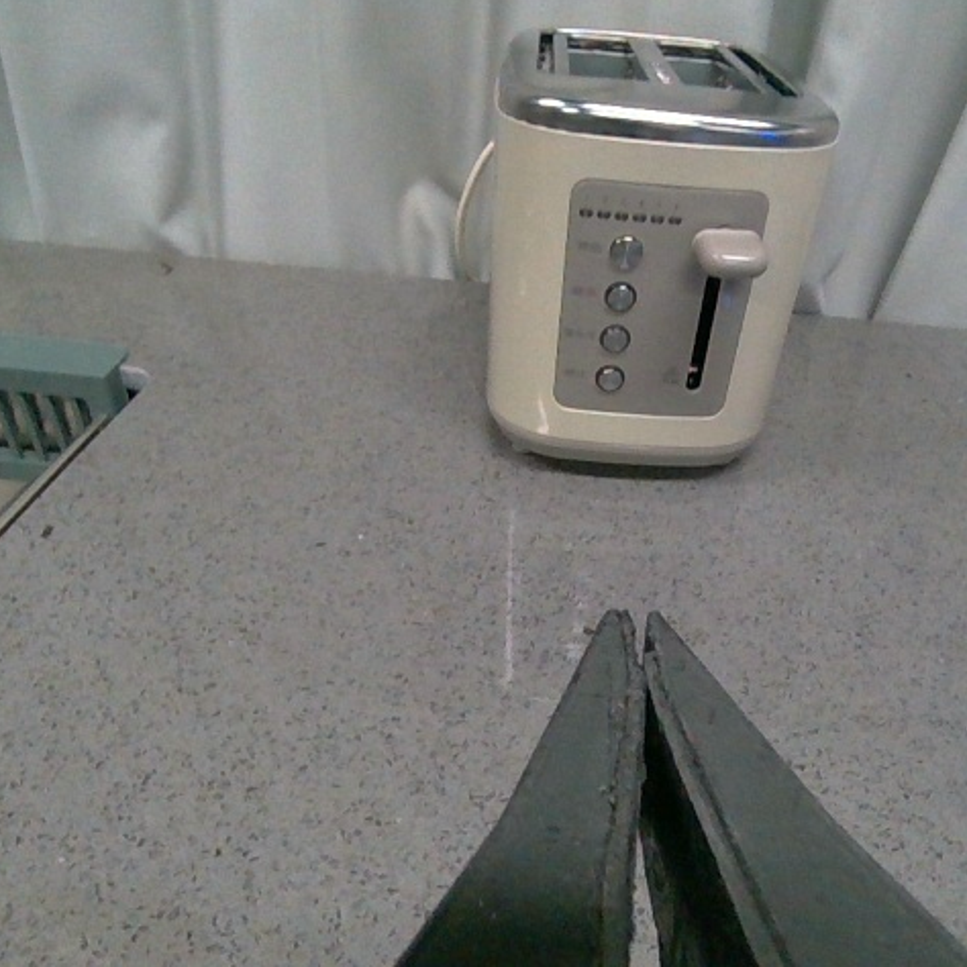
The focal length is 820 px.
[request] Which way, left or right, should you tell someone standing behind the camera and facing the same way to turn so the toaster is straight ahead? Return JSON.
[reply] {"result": "right"}
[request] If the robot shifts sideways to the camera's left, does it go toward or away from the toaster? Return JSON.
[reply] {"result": "away from"}
